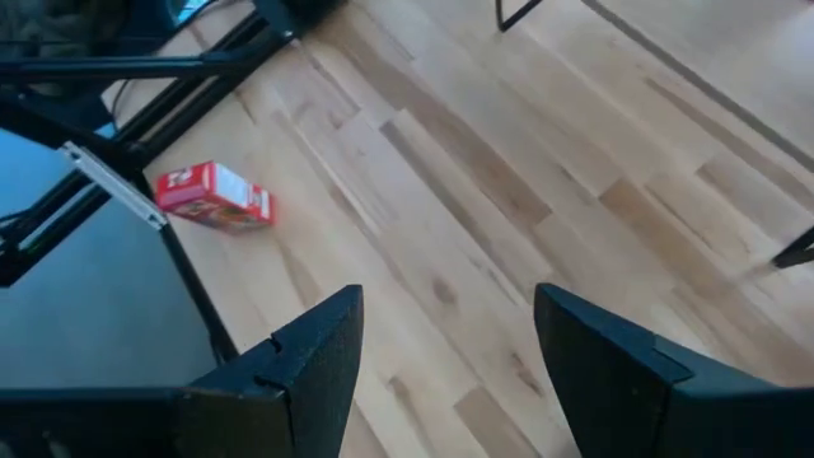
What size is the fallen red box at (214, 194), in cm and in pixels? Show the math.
Actual size ≈ 13.9 cm
Edges: (157, 177), (274, 213)
Size in the image = √((274 - 157)² + (213 - 177)²) = 122 px
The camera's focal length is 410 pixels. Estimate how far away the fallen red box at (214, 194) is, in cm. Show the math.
Depth = focal length × actual size / size in the image = 410 × 13.9 / 122 = 46.7 cm
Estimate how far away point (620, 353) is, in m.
0.068
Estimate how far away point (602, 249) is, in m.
0.438
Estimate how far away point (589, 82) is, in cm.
48.6
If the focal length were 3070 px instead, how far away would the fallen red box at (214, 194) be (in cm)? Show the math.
Depth = focal length × actual size / size in the image = 3070 × 13.9 / 122 = 349.8 cm
